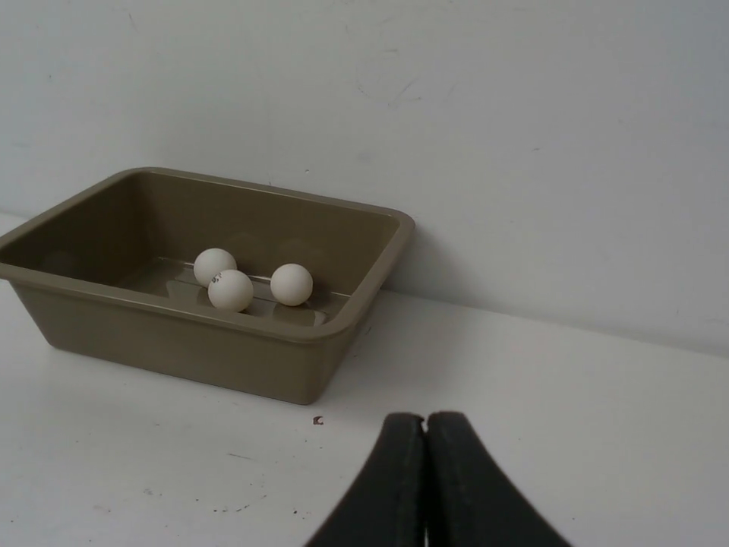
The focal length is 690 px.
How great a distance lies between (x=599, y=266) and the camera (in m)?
0.630

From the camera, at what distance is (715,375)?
599 mm

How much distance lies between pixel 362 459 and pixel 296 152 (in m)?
0.313

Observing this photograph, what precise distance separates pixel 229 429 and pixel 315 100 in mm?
306

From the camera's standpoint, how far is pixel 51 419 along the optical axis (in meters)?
0.527

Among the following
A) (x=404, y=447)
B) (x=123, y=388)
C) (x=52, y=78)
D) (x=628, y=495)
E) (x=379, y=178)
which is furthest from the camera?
(x=52, y=78)

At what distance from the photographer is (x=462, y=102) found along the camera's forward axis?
1.952ft

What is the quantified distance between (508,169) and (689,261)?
0.181m

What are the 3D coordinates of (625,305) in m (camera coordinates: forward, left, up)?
(0.643, -0.248, -0.031)

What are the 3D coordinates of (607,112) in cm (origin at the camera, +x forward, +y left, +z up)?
(56.0, -20.0, 13.3)

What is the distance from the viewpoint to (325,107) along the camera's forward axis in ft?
2.099

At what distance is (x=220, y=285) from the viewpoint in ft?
2.096

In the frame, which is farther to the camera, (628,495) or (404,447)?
(628,495)

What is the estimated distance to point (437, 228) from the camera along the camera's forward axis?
66.4 centimetres

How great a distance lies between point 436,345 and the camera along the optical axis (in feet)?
2.049

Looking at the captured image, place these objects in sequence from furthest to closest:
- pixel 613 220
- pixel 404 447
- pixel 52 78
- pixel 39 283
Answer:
pixel 52 78 > pixel 613 220 > pixel 39 283 > pixel 404 447

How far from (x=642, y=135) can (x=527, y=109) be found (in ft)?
0.316

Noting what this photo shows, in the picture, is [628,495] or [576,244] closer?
[628,495]

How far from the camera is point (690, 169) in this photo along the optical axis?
0.562m

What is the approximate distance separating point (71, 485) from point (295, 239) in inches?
12.03

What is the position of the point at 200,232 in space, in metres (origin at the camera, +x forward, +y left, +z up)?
(0.719, 0.168, 0.042)

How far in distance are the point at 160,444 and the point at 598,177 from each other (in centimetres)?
41.5

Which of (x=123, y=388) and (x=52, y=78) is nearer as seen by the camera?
(x=123, y=388)
